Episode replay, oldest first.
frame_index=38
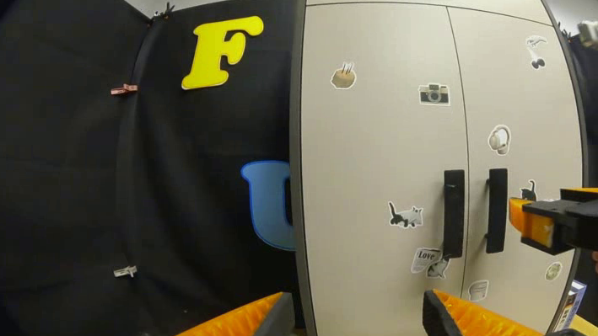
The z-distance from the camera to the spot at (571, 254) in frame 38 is 285 mm.
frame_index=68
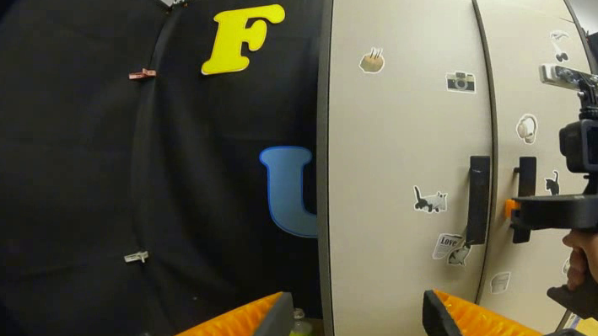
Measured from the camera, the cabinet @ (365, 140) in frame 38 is 387 mm away.
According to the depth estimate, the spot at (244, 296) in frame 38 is 819 mm from the camera.
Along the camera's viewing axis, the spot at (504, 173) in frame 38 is 302 mm out.
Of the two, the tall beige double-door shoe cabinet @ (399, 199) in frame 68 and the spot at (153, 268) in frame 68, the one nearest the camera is the tall beige double-door shoe cabinet @ (399, 199) in frame 68.
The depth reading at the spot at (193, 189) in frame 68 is 862 mm.
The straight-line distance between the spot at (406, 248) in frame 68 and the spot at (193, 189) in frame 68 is 715 mm.
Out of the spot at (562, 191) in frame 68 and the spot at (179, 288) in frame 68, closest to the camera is the spot at (562, 191) in frame 68.
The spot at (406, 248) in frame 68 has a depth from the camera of 377 mm.
